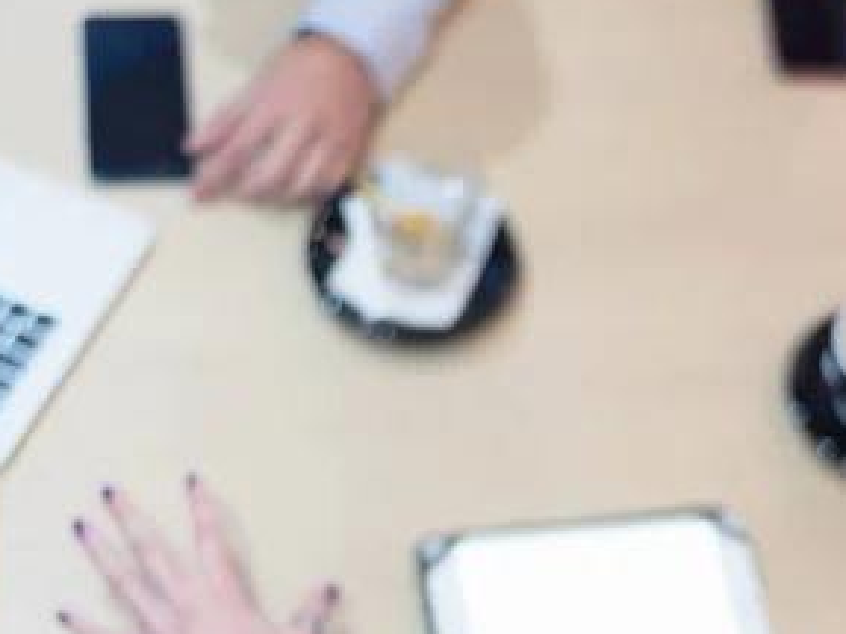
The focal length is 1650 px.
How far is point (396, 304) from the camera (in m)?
1.04
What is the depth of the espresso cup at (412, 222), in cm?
104.7
